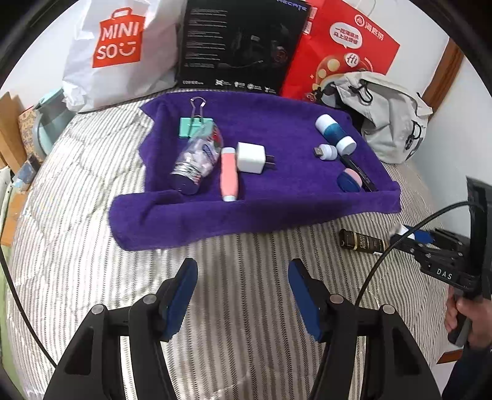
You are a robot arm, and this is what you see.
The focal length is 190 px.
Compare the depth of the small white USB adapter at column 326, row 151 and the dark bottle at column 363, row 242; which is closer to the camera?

the dark bottle

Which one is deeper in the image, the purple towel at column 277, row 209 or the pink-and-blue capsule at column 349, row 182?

the pink-and-blue capsule

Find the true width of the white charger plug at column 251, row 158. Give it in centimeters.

roughly 3.2cm

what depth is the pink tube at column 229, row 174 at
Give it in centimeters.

roughly 18.2cm

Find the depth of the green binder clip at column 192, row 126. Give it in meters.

roughly 0.216m

